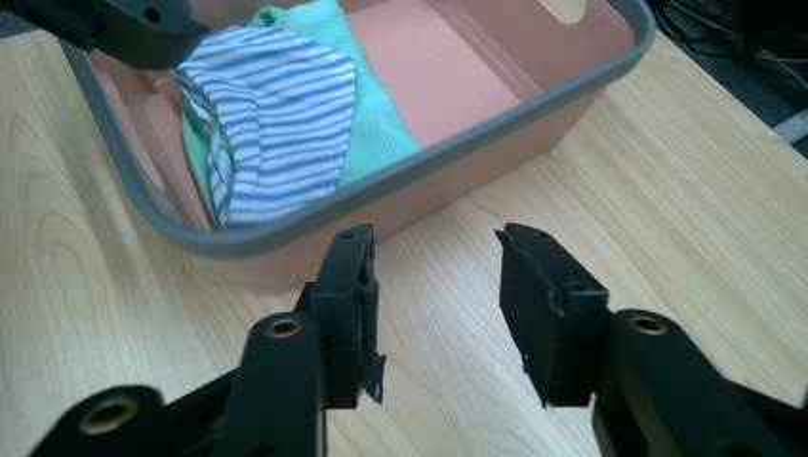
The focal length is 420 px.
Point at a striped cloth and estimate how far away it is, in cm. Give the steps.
Pixel: (265, 80)
Edge pixels: (210, 136), (354, 90)
Size in pixels = sqrt((354 - 210)^2 + (136 - 90)^2) = 151 px
Actual size ≈ 8.6 cm
Distance from the camera = focal length * actual size / size in pixels = 420 * 8.6 / 151 = 23.9 cm
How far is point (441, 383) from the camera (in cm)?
21.3
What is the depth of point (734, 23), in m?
1.489
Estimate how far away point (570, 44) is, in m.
0.268
